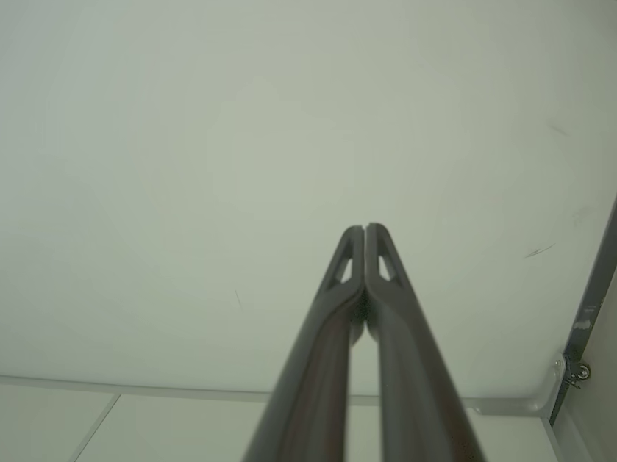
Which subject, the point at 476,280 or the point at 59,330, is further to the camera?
the point at 59,330

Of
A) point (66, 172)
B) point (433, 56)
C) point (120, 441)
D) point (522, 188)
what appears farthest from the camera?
point (120, 441)

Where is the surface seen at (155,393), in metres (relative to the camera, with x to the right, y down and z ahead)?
(-0.451, 0.481, 1.090)

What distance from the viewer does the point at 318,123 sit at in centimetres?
70.1

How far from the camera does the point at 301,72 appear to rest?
2.171 ft

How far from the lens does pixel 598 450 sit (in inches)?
30.34

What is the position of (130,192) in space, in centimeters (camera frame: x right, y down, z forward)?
(-37.9, -8.2, 82.4)

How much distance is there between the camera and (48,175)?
82.8cm

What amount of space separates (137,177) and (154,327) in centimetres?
42.4

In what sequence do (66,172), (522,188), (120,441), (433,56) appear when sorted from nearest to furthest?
(433,56) → (522,188) → (66,172) → (120,441)

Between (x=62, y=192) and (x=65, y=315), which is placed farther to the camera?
(x=65, y=315)

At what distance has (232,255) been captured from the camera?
2.842ft

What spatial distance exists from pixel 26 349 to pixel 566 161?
150.3cm

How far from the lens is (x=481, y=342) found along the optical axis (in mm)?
906

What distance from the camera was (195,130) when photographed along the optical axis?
0.741m

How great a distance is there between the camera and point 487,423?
94.1 centimetres

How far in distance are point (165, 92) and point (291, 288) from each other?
0.488 m

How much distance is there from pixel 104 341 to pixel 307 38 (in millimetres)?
957

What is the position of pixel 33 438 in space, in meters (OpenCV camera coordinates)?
(-0.728, 0.549, 0.977)

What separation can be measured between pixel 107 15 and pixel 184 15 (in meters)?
0.136

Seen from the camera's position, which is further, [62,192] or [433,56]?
[62,192]

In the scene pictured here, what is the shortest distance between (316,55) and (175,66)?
0.832ft

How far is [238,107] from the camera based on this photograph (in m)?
0.709
